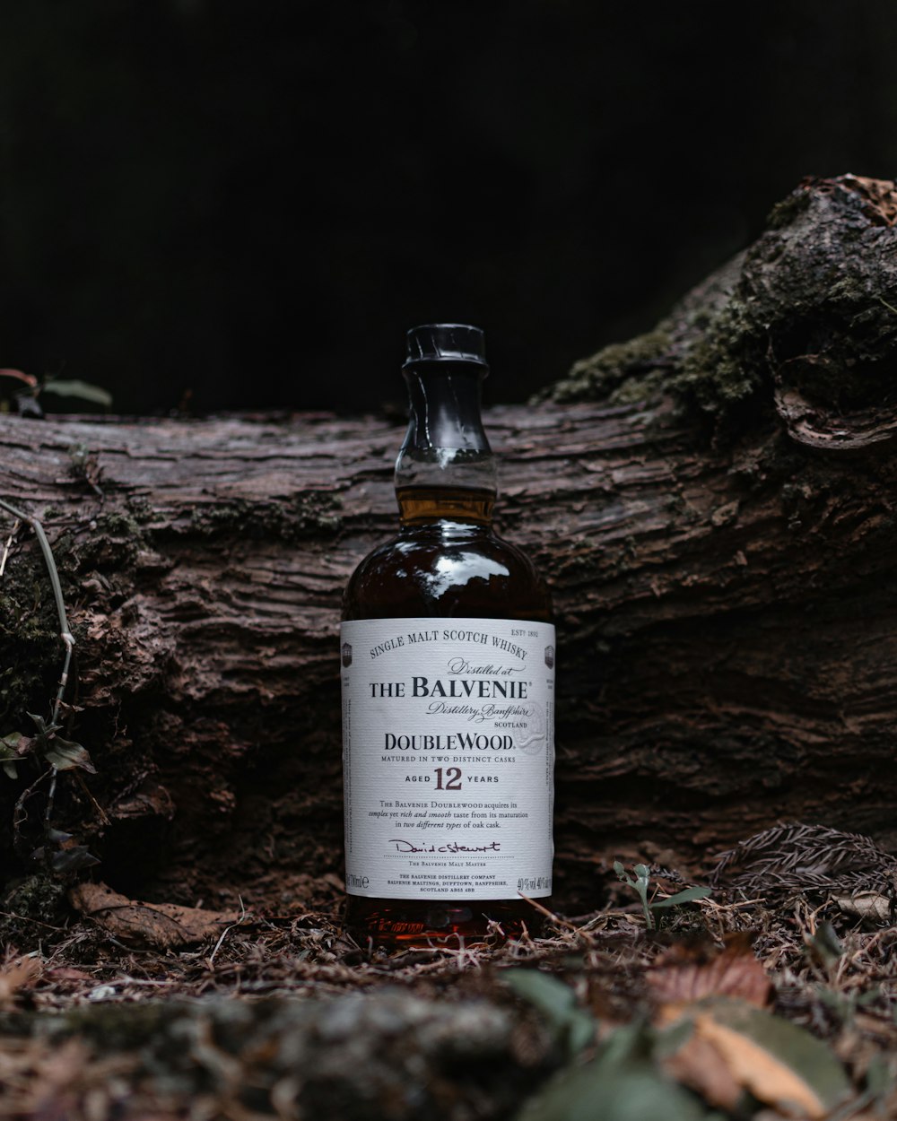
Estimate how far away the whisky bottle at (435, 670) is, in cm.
74.3
